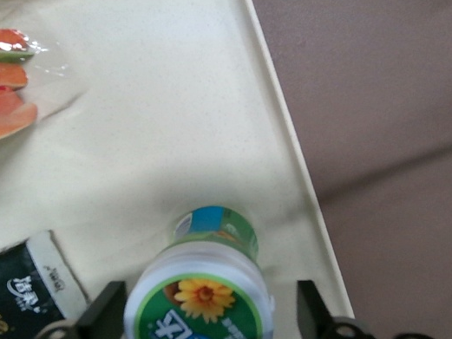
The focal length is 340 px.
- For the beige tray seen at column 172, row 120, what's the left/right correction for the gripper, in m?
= 0.026 left
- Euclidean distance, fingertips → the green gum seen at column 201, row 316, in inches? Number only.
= 1.6
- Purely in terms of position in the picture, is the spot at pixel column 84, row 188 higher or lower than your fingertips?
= higher
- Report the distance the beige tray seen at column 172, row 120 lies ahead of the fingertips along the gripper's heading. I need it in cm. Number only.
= 4.3
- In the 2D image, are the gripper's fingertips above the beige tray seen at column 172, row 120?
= no
